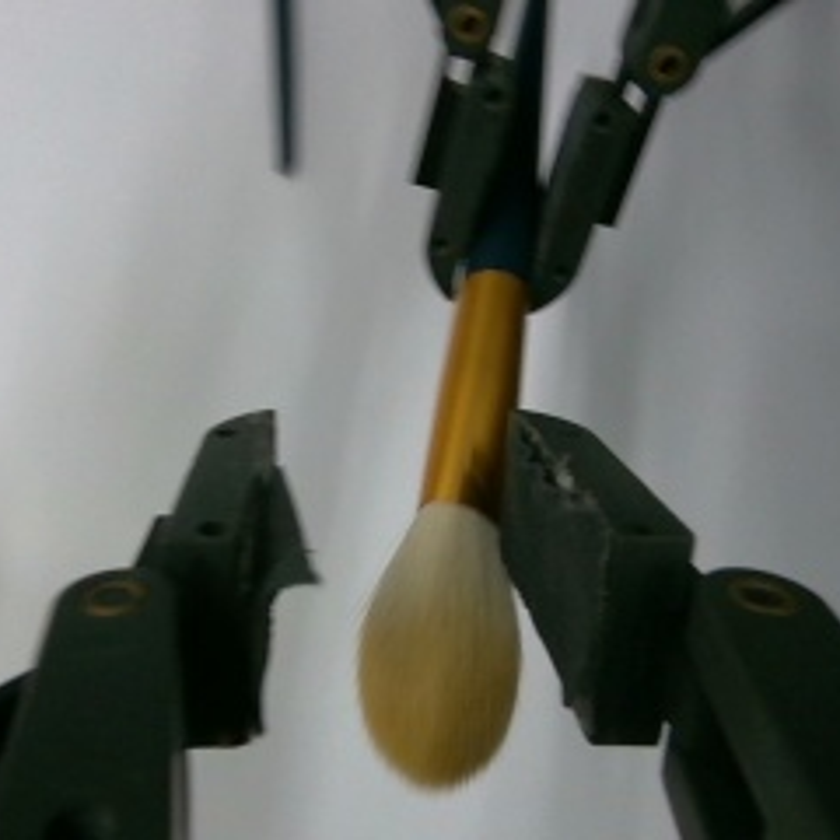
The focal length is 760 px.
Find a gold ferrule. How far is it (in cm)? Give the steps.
Pixel: (484, 351)
Opposite edges: (443, 386), (515, 398)
Span in the image = √((515 − 443)² + (398 − 386)²) = 73 px
Actual span ≈ 1.1 cm
Depth = focal length × actual span / span in the image = 760 × 1.1 / 73 = 11.5 cm
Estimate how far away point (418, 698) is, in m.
0.102
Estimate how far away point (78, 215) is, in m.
0.268
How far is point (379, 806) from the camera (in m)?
0.202
